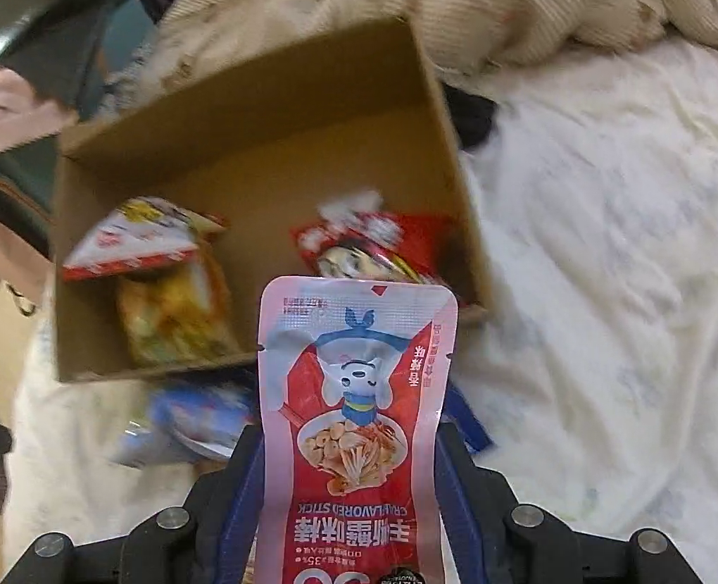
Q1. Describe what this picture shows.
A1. A gripper holds a pink and red snack pouch in front of an open cardboard box with colourful packets in it, resting on a pale patterned cloth.

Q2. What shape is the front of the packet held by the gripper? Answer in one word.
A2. Rectangular

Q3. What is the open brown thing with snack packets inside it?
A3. A cardboard box

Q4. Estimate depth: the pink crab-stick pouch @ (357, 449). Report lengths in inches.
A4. 4.3 inches

